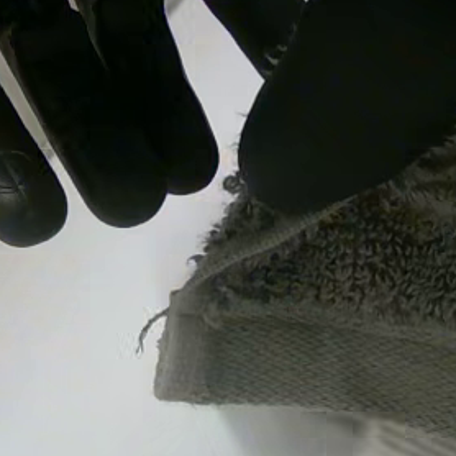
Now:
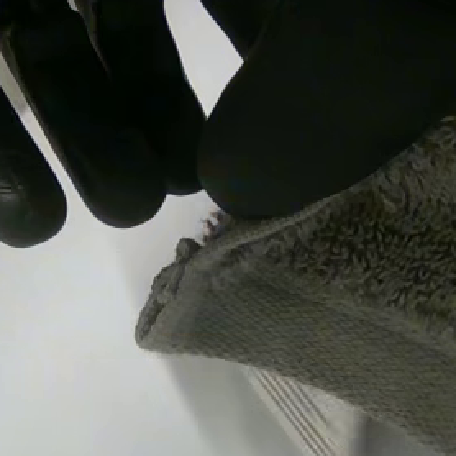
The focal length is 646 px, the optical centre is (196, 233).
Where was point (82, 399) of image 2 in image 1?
out of view
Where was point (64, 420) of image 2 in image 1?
out of view
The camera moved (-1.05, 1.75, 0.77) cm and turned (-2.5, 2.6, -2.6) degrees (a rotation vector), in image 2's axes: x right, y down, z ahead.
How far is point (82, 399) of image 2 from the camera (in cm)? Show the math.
Match in image 1: out of view, so can't triangulate
Depth ~ 24.3 cm
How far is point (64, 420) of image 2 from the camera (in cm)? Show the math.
Match in image 1: out of view, so can't triangulate
Depth ~ 24.2 cm
